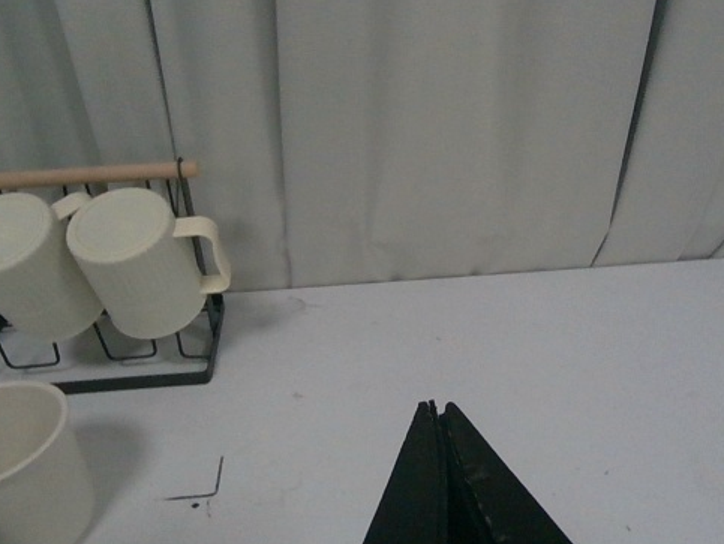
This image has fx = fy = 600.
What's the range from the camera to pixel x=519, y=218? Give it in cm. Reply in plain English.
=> Seen from the camera, pixel x=519, y=218 lies at a depth of 61.9 cm.
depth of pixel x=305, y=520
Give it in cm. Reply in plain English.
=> The distance between the lens and pixel x=305, y=520 is 39.5 cm.
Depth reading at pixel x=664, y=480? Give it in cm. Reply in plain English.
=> Relative to the camera, pixel x=664, y=480 sits at a depth of 41.5 cm.
